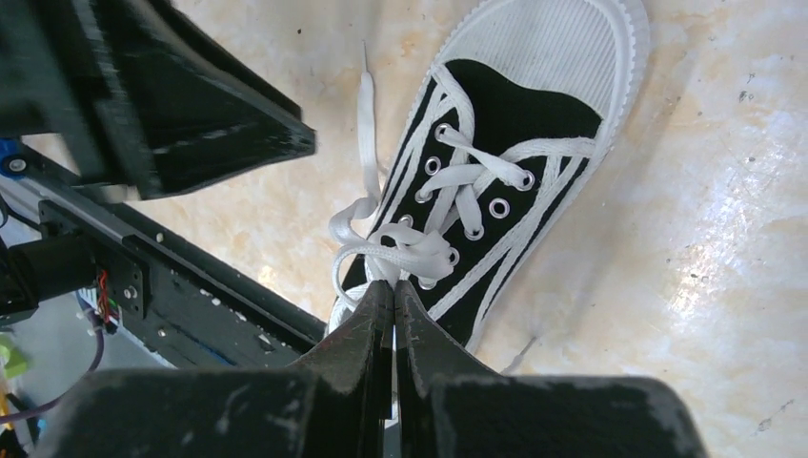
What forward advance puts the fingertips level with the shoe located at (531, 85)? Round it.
7 centimetres
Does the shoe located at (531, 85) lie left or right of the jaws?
right
